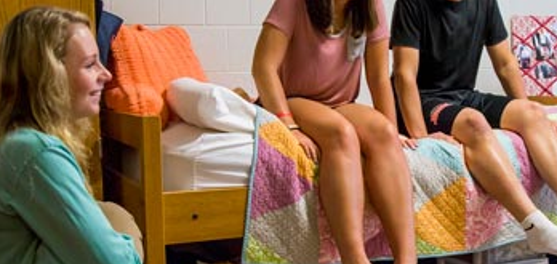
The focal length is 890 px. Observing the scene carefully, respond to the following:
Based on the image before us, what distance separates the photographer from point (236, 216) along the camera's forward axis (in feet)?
8.06

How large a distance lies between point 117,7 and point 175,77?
414mm

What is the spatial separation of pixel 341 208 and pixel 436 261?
3.30 ft

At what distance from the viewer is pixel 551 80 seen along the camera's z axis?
4163mm

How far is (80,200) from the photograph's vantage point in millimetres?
1345

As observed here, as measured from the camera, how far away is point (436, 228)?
2.68 meters

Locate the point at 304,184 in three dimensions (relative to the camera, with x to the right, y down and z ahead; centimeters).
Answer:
(8, 15, 252)

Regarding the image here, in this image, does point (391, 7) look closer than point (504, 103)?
No

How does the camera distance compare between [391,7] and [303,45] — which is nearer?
[303,45]

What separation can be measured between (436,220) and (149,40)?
1144 mm

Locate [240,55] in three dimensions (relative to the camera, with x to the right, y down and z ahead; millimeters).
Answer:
(-143, -297, 3494)

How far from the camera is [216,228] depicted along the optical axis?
95.8 inches

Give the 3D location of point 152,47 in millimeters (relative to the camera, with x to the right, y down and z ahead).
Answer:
(-419, -283, 3052)

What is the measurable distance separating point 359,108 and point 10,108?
139 centimetres

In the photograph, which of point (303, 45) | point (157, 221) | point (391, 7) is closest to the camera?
point (157, 221)

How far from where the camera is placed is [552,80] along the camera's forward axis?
417 centimetres

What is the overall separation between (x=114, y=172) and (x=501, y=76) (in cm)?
148

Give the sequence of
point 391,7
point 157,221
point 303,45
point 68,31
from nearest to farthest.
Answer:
point 68,31, point 157,221, point 303,45, point 391,7

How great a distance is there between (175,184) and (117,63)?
64cm

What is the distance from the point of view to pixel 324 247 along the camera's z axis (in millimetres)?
2525

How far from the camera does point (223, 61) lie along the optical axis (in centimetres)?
347

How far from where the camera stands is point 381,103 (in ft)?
9.61

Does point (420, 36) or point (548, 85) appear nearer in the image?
point (420, 36)
